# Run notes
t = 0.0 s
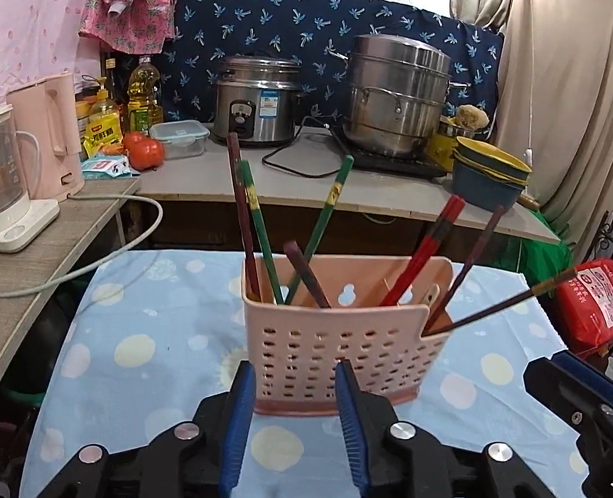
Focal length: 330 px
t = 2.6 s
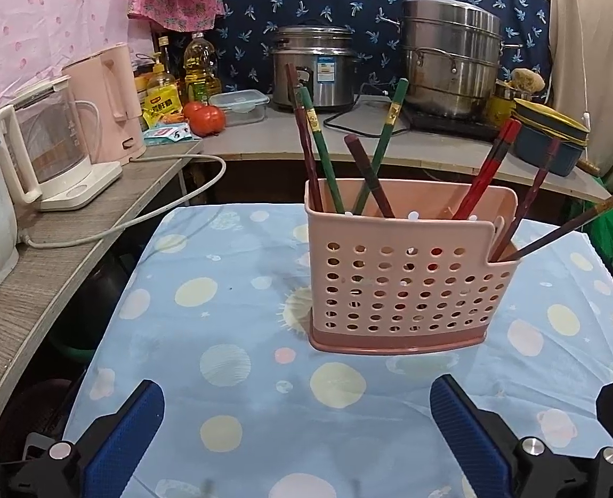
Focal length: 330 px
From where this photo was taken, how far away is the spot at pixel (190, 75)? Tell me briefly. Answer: Maybe 84.7 cm.
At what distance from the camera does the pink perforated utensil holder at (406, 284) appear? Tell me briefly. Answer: 24.6 cm from the camera.
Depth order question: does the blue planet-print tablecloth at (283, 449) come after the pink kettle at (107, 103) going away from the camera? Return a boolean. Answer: false
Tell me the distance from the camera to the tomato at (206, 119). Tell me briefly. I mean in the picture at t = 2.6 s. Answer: Close to 71.9 cm.
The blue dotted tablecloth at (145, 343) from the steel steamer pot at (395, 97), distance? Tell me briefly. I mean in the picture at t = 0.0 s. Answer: Somewhere around 73.5 cm.
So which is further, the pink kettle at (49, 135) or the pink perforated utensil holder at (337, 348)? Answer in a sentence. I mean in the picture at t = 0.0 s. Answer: That would be the pink kettle.
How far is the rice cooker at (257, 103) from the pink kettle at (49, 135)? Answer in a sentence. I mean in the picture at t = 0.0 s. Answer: I get 52.6 cm.
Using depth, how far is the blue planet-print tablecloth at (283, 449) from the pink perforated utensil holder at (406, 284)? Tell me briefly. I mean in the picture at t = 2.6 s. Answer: About 16.1 cm apart.
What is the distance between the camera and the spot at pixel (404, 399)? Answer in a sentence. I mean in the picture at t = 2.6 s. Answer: The camera is 25.1 cm from the spot at pixel (404, 399).
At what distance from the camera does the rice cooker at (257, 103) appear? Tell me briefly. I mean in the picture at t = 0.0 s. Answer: Depth: 80.1 cm.
